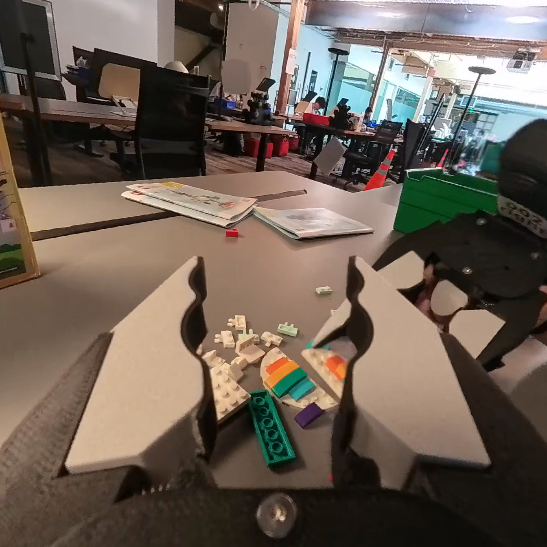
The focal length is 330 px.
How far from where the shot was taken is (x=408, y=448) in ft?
0.199

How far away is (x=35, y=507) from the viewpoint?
53 mm

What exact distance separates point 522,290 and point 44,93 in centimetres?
530.1

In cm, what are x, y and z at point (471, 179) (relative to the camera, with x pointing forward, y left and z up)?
(66.4, -40.3, 18.9)

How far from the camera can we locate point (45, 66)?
166.3 centimetres

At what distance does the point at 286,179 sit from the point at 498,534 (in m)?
0.835

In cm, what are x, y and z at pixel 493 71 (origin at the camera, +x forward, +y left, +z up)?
(489.6, -322.9, 294.5)

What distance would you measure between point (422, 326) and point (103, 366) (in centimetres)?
8.6

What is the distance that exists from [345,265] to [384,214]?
0.325 metres

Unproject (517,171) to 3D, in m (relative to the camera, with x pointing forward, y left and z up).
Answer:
(0.169, -0.126, 0.052)

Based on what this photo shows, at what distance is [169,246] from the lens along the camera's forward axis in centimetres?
38.5

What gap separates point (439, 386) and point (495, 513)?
27 millimetres

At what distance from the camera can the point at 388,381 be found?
0.246 ft

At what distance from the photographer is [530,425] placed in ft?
0.212

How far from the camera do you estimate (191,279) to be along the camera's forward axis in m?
0.116

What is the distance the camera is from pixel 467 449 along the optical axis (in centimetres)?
6.0

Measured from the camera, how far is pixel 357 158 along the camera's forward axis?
4.758 m
